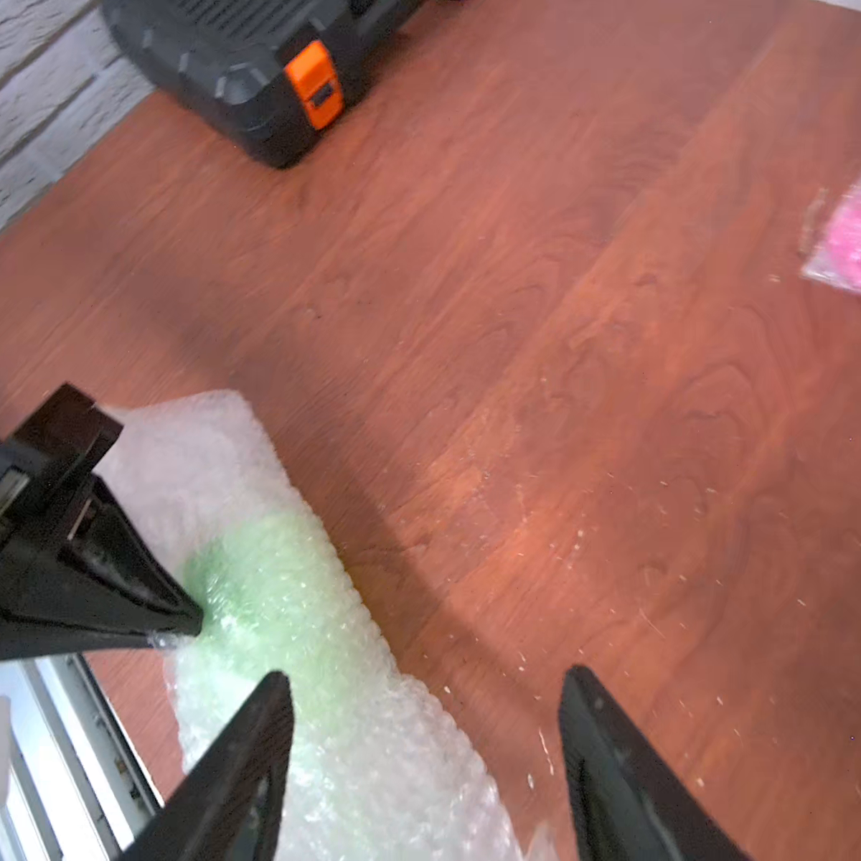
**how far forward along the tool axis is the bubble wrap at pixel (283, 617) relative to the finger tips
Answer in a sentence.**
The remaining forward travel before the fingers are even with the bubble wrap at pixel (283, 617) is 5 in.

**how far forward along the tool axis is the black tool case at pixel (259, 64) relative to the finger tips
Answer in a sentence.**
The remaining forward travel before the fingers are even with the black tool case at pixel (259, 64) is 15 in.

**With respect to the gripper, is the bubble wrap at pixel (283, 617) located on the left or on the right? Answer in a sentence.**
Aligning the TCP with the bubble wrap at pixel (283, 617) requires a shift to the left.

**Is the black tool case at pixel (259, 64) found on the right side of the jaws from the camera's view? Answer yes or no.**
No

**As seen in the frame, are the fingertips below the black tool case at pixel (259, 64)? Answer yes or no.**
Yes.

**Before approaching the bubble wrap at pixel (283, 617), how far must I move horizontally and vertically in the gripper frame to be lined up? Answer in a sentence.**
The sideways and vertical offset from the gripper's axis to the bubble wrap at pixel (283, 617) is 3 in left and 4 in down.

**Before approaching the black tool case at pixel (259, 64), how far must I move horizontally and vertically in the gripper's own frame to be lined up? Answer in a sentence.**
Aligning the claw with the black tool case at pixel (259, 64) in the gripper's own frame takes 5 in left and 6 in up.

